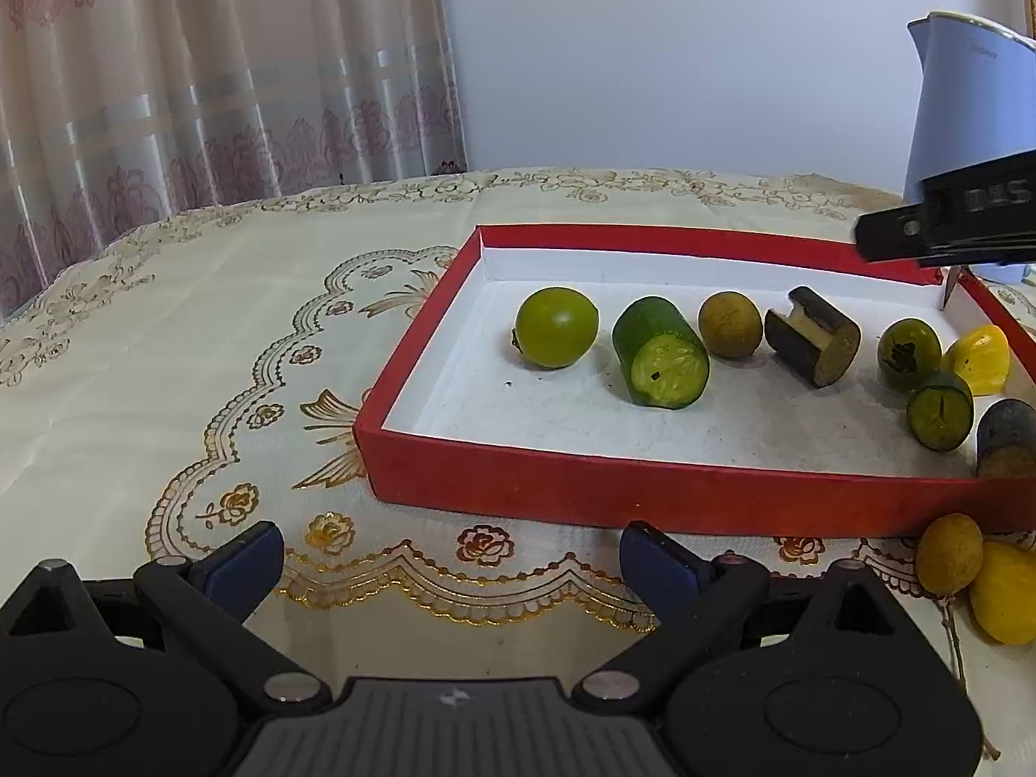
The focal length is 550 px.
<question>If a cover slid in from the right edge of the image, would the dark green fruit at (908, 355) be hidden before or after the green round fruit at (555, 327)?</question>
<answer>before</answer>
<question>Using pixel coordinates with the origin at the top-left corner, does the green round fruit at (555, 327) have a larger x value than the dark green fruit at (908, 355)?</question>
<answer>no</answer>
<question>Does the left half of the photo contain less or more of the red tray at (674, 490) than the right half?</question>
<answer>less</answer>
